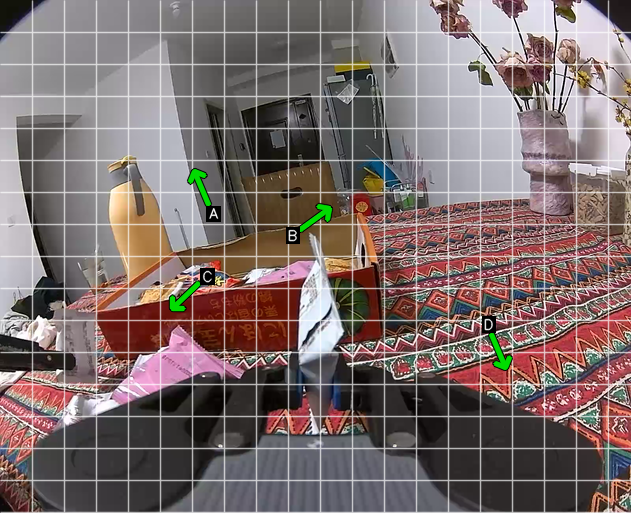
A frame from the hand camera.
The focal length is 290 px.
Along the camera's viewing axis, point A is 261 centimetres out.
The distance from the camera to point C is 25 centimetres.
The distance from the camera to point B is 123 centimetres.
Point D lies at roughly 18 centimetres from the camera.
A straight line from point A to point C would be 284 centimetres long.
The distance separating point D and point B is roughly 112 centimetres.
